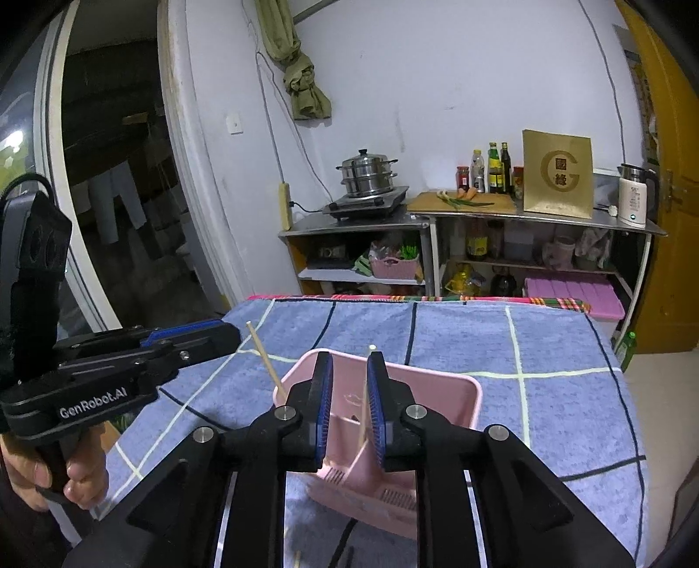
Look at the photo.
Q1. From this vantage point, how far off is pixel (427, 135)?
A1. Close to 118.6 centimetres.

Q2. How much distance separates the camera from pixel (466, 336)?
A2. I'd say 39.0 centimetres.

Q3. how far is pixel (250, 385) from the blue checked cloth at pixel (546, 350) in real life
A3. I get 46.3 centimetres.

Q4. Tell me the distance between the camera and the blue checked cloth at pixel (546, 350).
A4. 31.4 centimetres or so.

